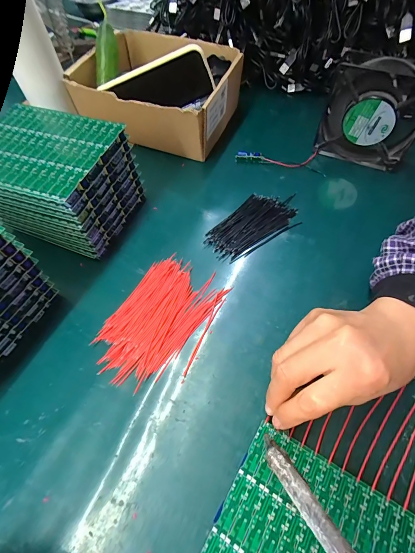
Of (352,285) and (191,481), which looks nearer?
(191,481)

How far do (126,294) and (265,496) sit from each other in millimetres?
229

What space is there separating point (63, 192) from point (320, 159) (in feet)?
1.199

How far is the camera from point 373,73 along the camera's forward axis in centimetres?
32.8

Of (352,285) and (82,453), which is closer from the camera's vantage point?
(82,453)

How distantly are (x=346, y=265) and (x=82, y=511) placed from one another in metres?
0.350

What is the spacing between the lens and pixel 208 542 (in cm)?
20.2

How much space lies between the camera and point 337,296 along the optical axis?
1.033ft

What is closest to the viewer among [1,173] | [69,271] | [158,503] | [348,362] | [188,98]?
[348,362]

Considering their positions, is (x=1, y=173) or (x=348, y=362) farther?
(x=1, y=173)

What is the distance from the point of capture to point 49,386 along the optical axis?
27.7 centimetres

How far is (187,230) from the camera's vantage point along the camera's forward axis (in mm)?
370

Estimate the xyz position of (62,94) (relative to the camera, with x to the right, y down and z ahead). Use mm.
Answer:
(-208, -261, 410)

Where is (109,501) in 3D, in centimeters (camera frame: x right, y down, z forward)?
(-7.7, 17.9, 22.7)

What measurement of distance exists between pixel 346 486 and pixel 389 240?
224 mm

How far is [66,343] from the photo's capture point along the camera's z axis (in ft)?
0.977

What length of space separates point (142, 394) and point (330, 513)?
17.3cm

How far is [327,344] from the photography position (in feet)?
0.659

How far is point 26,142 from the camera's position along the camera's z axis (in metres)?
0.308

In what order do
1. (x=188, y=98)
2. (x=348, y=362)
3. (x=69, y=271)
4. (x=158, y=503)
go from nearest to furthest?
(x=348, y=362)
(x=158, y=503)
(x=69, y=271)
(x=188, y=98)

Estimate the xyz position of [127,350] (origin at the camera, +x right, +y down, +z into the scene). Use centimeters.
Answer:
(-8.0, 7.4, 28.7)

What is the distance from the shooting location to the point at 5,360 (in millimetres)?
289

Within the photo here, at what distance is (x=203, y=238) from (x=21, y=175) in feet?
0.660
